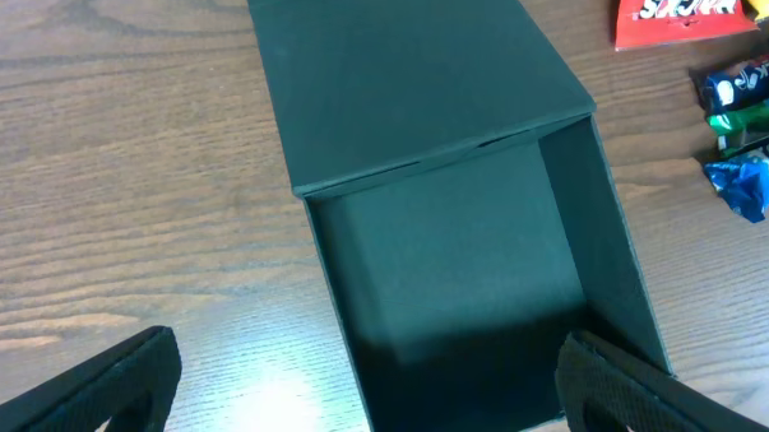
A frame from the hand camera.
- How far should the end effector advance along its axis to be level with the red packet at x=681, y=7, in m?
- 0.301 metres
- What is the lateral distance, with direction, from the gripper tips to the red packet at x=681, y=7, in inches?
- right 10.2 inches
